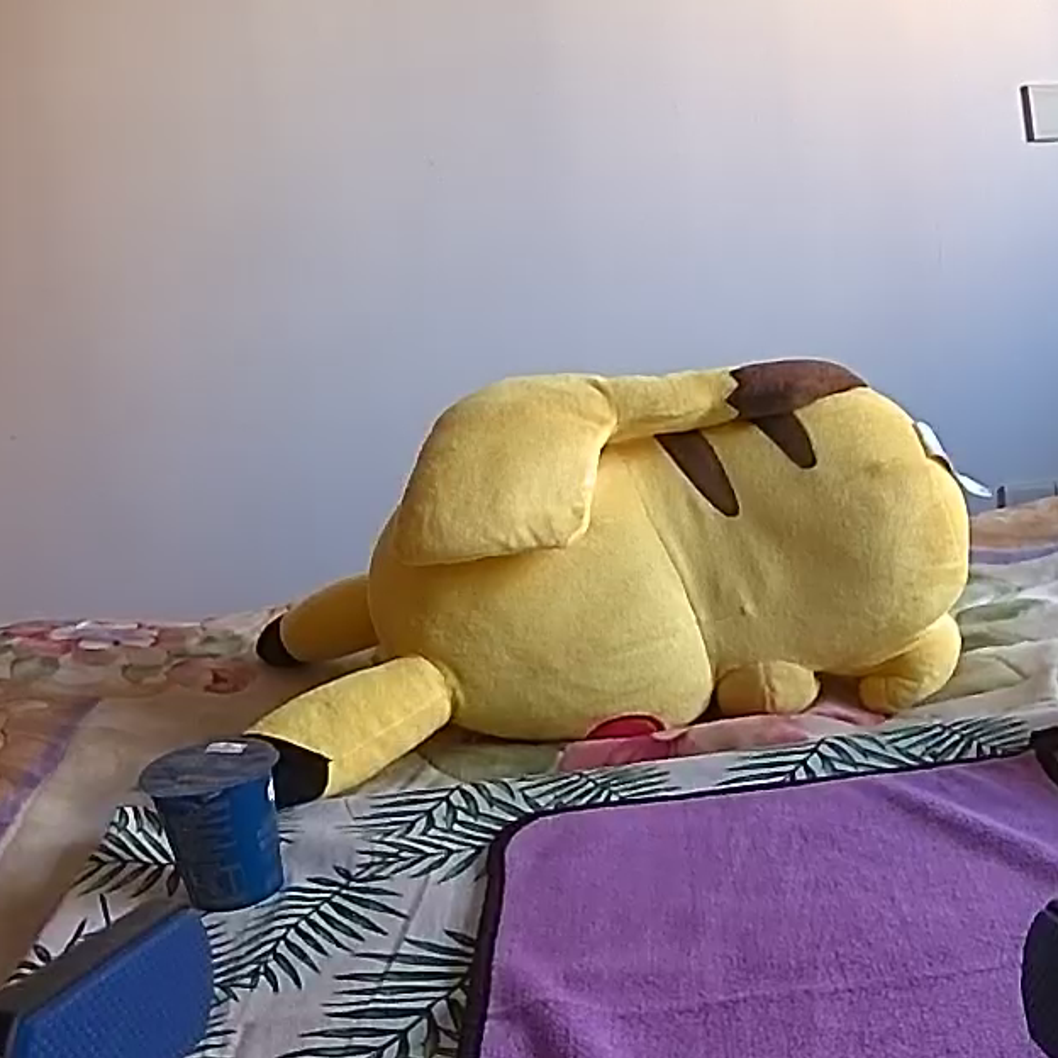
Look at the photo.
Operator: After mirroring the image left-to-right, would the yellow plush toy sit to the right or left of the blue cup?
Robot: Left.
Operator: If the picture were mirrored vertically, on which side of the blue cup would the yellow plush toy show up, left or right?
Robot: Right.
Operator: Suppose the picture is shown in a mirror. Does the purple towel at pixel (785,938) then appear on the right?
Robot: No.
Operator: Reading the picture downward from its upper edge, which comes last, the blue cup or the yellow plush toy?
Robot: The blue cup.
